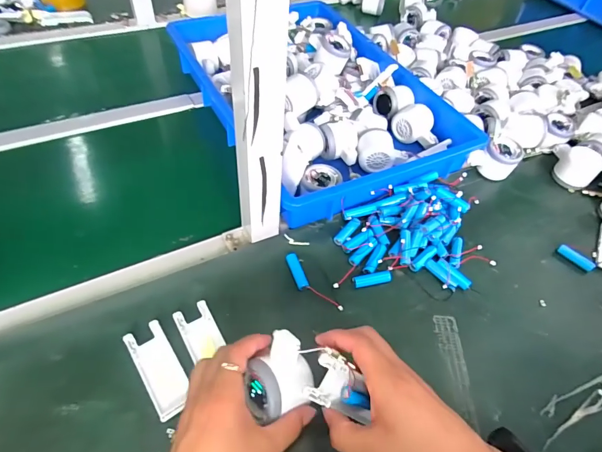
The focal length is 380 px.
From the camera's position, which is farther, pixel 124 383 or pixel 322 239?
pixel 322 239

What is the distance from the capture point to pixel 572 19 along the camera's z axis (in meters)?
1.237

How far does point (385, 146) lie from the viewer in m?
0.622

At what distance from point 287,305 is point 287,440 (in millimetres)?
179

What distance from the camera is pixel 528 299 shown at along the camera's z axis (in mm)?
515

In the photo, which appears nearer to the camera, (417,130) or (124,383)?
(124,383)

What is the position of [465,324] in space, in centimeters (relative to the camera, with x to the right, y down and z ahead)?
(20.8, 12.5, 47.8)

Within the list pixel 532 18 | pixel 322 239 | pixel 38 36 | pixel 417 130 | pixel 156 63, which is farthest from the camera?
pixel 532 18

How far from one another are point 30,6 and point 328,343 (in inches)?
43.12

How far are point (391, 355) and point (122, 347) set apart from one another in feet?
0.958

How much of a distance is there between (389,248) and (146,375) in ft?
1.114

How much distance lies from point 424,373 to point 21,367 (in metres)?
0.442

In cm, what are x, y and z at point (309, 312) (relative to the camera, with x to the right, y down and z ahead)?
(1.0, 10.7, 47.1)

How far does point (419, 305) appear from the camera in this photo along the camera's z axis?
0.492 m

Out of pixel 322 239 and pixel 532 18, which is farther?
pixel 532 18

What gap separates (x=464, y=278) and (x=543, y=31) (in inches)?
49.94

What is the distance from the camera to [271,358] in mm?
339

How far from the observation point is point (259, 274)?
48.9 cm

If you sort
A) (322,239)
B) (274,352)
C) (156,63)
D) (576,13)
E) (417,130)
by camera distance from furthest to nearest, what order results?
(576,13) → (156,63) → (417,130) → (322,239) → (274,352)

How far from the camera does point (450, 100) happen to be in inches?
29.31

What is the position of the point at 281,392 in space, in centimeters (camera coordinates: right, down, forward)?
(-1.7, 14.4, 32.8)

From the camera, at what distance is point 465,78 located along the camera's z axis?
2.561 feet

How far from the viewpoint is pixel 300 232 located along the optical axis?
54.0 centimetres
